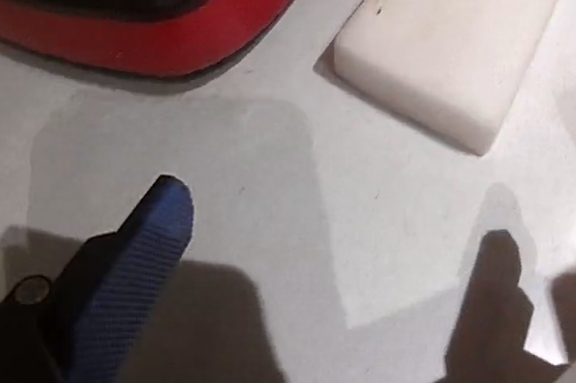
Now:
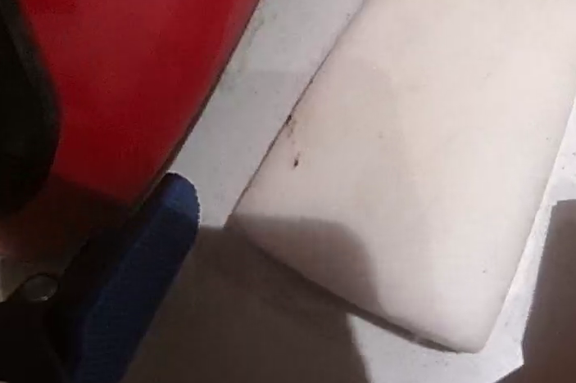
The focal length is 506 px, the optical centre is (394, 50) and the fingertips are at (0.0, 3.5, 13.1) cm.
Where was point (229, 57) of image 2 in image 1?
out of view
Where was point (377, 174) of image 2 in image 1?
[429, 24]
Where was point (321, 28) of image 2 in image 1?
out of view
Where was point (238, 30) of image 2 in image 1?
out of view
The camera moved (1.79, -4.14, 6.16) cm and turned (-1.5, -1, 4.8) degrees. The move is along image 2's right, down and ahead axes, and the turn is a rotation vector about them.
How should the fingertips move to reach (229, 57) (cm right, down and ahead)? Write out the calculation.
Same point in image 1: out of view, so can't triangulate
Depth: about 13.9 cm
Right of the camera: about -4.7 cm
Down from the camera: about 0.2 cm
From the fingertips = (right, down, depth) - fingertips = (-4.7, 0.2, 13.9) - (0.0, 3.5, 13.1) = (-4.7, -3.3, 0.8) cm
If I closed now, would that point be between the fingertips? no
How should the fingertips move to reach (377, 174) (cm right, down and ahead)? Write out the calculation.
Same point in image 1: (429, 24)
Lens distortion: small
Corrected for the turn = (429, 24) rotated by (1.5, 1, -4.8) degrees = (435, 7)
Parallax in y = 7 - 174 = -167 px
Pixels from centre = 7 - 50 = -43 px
Depth = (focal length * move down - pixels from centre * move ahead) / parallax = (506 * (-4.14) - (-43) * 6.16) / (-167) = (-2094.84 - (-264.88)) / (-167) = -1829.96 / (-167) = 11.0 cm
Right of the camera = (x - centre x) * depth / focal length = (377 - 394) * 11.0 / 506 = -0.4 cm
Down from the camera = (y - centre y) * depth / focal length = (174 - 50) * 11.0 / 506 = 2.7 cm
From the fingertips = (right, down, depth) - fingertips = (-0.4, 2.7, 11.0) - (0.0, 3.5, 13.1) = (-0.4, -0.8, -2.1) cm
If I closed now, would that point be between the fingertips? maybe
